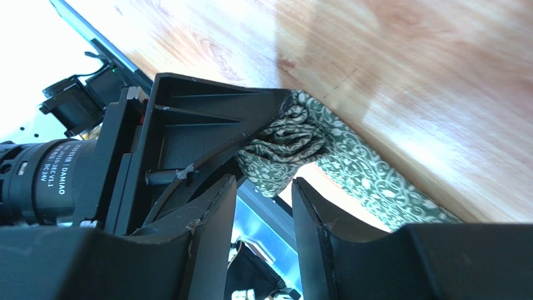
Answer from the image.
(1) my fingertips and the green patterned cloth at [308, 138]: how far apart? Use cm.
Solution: 4.2 cm
